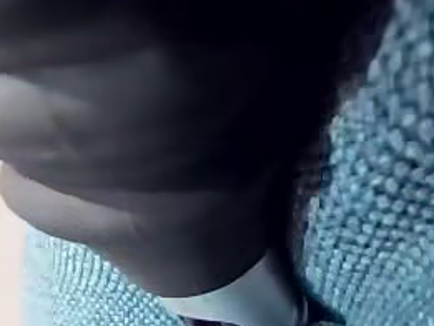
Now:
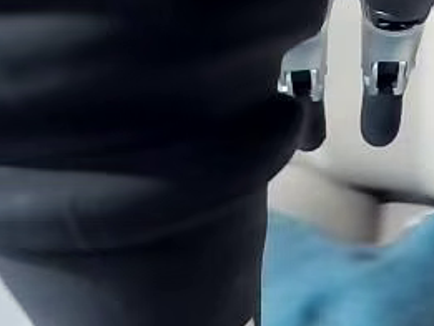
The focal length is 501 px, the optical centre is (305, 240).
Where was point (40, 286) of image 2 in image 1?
on the gripper
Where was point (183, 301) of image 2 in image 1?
on the gripper
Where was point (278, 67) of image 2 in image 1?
on the gripper
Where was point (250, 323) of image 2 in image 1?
on the gripper
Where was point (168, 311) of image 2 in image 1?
on the gripper
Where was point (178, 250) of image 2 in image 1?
on the gripper
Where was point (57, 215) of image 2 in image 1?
on the gripper
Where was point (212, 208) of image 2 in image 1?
on the gripper
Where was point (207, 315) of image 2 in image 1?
on the gripper
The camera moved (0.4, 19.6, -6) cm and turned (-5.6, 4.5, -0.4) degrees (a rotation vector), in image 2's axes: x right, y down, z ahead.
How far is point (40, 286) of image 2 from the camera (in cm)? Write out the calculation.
In image 1: it moves with the camera, so can't triangulate
Depth by eye ≈ 6.7 cm
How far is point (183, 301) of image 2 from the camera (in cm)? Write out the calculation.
In image 1: it moves with the camera, so can't triangulate
Depth by eye ≈ 6.8 cm
